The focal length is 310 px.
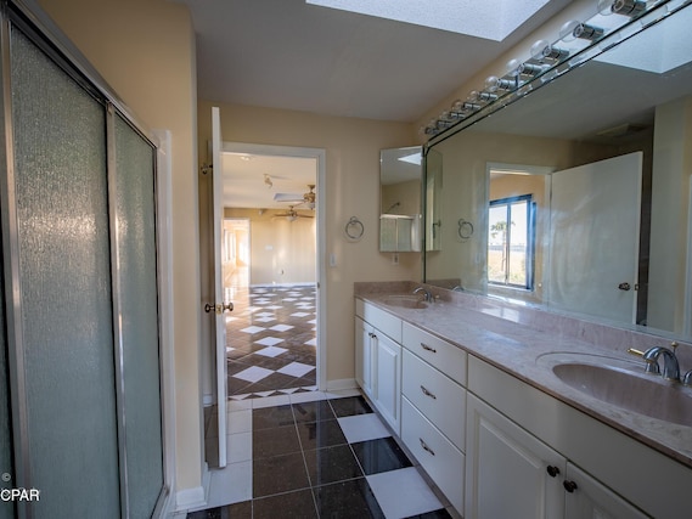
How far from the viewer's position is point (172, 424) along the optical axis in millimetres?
1486

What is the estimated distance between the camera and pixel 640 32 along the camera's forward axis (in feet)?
3.92

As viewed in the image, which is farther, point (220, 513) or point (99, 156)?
point (220, 513)

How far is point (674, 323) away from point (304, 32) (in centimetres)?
206

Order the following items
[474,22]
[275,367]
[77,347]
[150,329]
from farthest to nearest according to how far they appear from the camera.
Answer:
[275,367]
[474,22]
[150,329]
[77,347]

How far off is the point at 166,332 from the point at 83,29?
4.69 ft

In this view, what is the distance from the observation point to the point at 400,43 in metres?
1.69

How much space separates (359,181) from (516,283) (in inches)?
59.0

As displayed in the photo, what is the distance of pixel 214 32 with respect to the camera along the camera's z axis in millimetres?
1608

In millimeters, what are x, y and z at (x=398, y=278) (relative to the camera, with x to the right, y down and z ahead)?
(483, 180, 2869)

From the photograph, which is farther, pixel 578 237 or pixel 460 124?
pixel 460 124

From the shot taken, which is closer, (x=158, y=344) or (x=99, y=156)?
(x=99, y=156)

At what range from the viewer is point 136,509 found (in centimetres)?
113

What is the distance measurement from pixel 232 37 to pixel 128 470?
2038 mm

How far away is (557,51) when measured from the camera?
143cm

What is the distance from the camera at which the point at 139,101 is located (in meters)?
1.43

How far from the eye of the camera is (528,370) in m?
1.07

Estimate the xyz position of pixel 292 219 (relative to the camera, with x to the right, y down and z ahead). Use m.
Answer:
(-1.56, -1.16, 8.85)

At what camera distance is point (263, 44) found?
171 centimetres

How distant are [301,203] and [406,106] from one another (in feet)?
16.9

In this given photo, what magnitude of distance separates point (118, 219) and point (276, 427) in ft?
5.86

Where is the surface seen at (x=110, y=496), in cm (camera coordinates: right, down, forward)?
(-72, 72, 92)

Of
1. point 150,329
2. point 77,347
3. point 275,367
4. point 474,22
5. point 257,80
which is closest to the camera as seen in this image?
point 77,347
